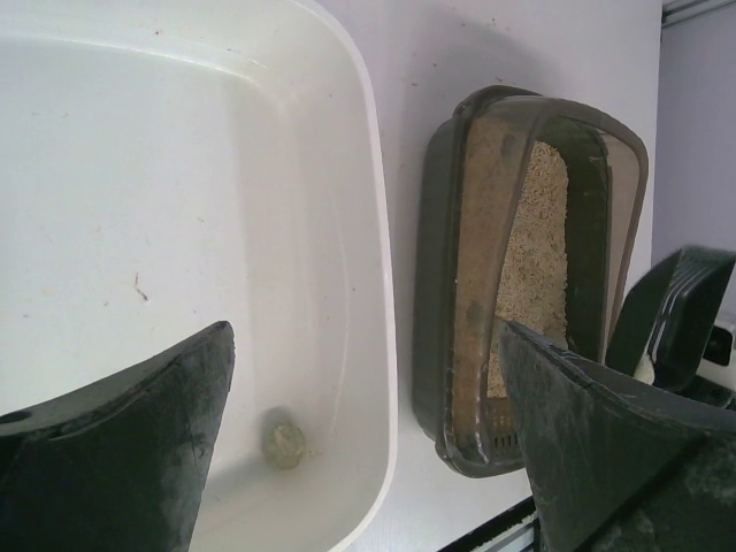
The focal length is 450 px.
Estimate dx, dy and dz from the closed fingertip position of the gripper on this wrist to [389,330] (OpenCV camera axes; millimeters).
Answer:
(14, 18, 158)

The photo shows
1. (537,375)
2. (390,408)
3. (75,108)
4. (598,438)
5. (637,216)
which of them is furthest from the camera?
(637,216)

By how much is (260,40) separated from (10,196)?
0.562ft

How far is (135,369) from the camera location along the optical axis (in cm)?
10.3

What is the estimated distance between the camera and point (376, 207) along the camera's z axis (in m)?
0.296

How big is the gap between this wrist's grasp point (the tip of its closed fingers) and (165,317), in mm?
195

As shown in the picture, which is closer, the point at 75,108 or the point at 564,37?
the point at 75,108

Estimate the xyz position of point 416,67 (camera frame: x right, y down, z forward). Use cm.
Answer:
(4.2, -19.4, 41.2)

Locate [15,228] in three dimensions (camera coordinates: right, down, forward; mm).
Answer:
(-196, -27, 244)

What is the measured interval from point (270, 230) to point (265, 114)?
0.084m

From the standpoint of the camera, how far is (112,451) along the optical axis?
0.081 m

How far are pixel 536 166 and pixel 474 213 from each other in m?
0.194

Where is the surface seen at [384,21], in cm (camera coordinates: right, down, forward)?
(1.2, -22.2, 38.7)

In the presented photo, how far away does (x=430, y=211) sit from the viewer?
1.298 ft

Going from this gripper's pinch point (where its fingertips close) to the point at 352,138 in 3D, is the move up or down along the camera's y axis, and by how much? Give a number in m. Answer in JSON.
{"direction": "up", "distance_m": 0.111}

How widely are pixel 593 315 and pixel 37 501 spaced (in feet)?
1.789

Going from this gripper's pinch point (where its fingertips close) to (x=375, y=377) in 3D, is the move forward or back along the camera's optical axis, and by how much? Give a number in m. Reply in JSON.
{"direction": "forward", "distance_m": 0.168}

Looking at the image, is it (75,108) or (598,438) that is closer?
(598,438)

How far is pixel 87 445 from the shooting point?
74 millimetres

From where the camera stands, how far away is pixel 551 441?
0.106 m

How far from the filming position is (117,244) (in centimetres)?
27.3

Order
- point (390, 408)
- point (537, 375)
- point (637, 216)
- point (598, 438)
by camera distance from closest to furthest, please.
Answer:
point (598, 438) → point (537, 375) → point (390, 408) → point (637, 216)

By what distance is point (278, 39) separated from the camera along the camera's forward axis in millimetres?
284

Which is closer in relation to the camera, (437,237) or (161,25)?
(161,25)

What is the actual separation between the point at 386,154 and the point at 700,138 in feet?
2.150

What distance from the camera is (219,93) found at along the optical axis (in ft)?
1.000

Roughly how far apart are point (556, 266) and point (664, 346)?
0.190m
